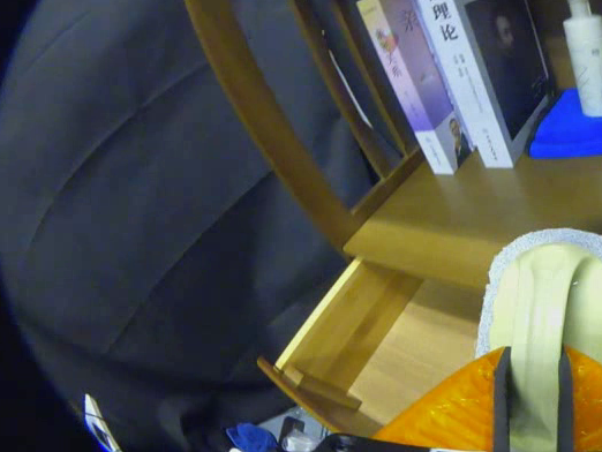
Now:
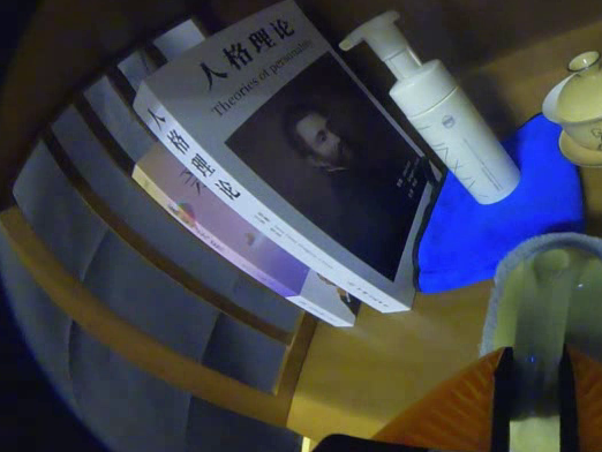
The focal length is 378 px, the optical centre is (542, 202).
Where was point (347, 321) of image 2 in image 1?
[450, 168]
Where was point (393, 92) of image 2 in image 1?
[566, 23]
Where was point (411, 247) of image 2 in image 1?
[531, 124]
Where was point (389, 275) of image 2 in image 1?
[511, 135]
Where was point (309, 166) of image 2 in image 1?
[496, 45]
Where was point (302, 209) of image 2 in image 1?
[485, 67]
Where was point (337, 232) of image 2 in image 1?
[496, 92]
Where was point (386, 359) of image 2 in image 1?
[481, 192]
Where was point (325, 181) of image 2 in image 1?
[500, 59]
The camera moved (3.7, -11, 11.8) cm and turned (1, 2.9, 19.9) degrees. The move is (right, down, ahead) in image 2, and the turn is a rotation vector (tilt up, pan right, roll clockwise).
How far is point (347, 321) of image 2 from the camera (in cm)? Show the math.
Same point in image 1: (450, 168)
Lens distortion: too large to triangulate
Depth by eye ≈ 26.7 cm
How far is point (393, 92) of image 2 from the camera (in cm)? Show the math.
Same point in image 1: (566, 23)
Lens distortion: too large to triangulate
Depth by eye ≈ 22.0 cm
